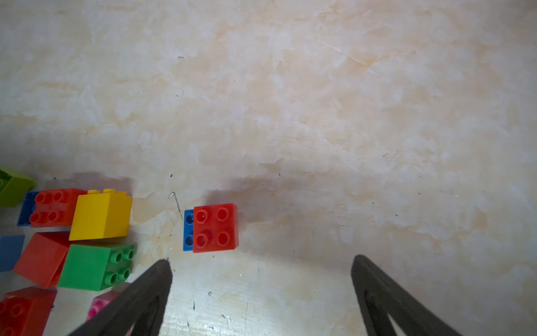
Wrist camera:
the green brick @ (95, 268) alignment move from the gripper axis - 145 mm to the left, 62 mm down
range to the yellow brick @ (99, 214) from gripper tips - 172 mm
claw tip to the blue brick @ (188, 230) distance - 92 mm
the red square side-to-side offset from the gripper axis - 37 mm to the left
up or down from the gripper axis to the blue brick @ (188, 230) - down
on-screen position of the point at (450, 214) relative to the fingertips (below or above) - above
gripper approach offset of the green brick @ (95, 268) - 43 mm
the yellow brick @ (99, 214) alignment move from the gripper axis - 152 mm to the left, 32 mm down
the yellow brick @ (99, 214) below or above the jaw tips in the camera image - above
